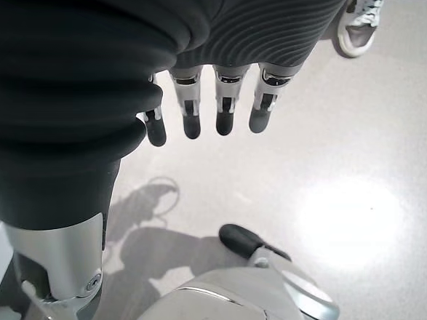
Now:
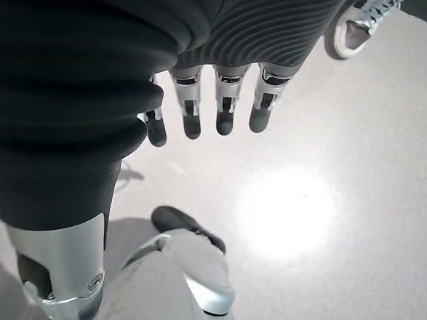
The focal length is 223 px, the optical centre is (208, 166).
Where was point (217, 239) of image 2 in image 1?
[283, 254]
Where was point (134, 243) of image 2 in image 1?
[205, 257]
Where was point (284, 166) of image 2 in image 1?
[344, 179]
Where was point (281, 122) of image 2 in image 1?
[337, 136]
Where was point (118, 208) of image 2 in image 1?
[190, 226]
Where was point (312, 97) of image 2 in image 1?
[367, 107]
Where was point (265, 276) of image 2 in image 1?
[335, 290]
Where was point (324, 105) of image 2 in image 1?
[382, 114]
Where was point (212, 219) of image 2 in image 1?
[274, 234]
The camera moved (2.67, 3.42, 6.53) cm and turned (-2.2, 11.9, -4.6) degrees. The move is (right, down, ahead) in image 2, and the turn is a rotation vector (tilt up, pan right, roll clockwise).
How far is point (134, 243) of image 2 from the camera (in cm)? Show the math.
In image 1: (205, 257)
Lens distortion: small
With the camera's turn undone = (205, 257) rotated by (2.2, -11.9, 4.6) degrees = (151, 247)
Shift in x = 151 - 134 = 17 px
Pixels from centre = 151 - 208 = -57 px
Depth = (focal length * move right - pixels from centre * move ahead) / shift = (223 * 2.67 - (-57) * 6.53) / 17 = (595.41 - (-372.21)) / 17 = 967.62 / 17 = 56.9 cm
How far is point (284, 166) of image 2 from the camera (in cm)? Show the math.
In image 1: (344, 179)
Lens distortion: small
With the camera's turn undone = (344, 179) rotated by (2.2, -11.9, 4.6) degrees = (286, 178)
Shift in y = 178 - 166 = 12 px
Pixels from centre = 178 - 166 = 12 px
Depth = (focal length * move down - pixels from centre * move ahead) / shift = (223 * 3.42 - 12 * 6.53) / 12 = (762.66 - 78.36) / 12 = 684.3 / 12 = 57.0 cm
